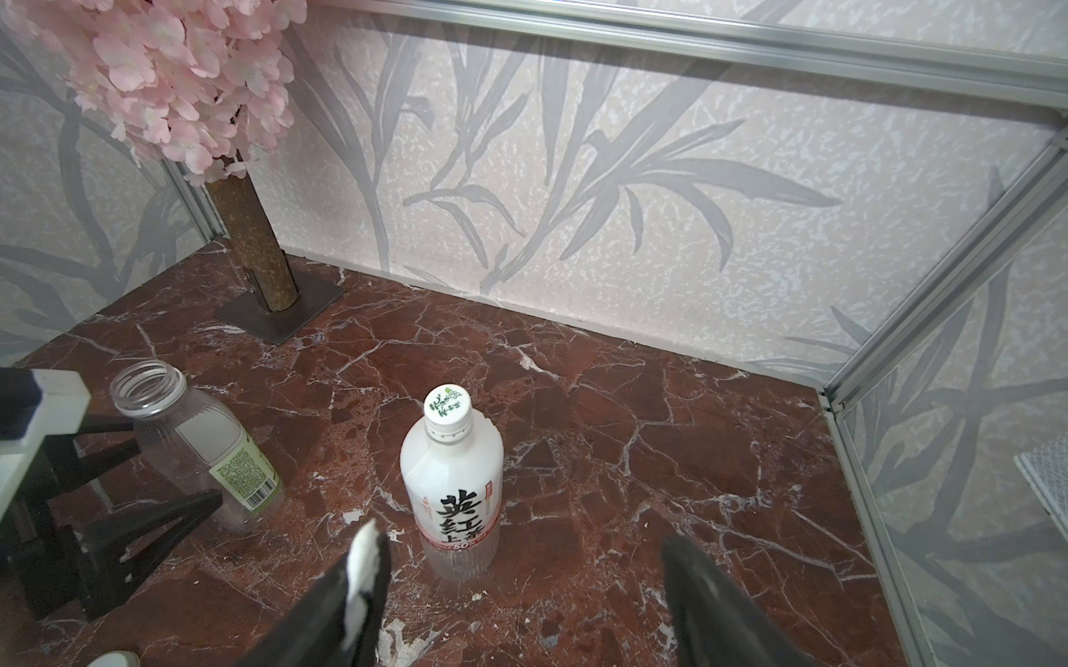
Prompt: Where would the marble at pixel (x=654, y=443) be in the camera's coordinate system (x right, y down, z forward)? Give x, y, z in mm.
Response: (176, 132, 497)

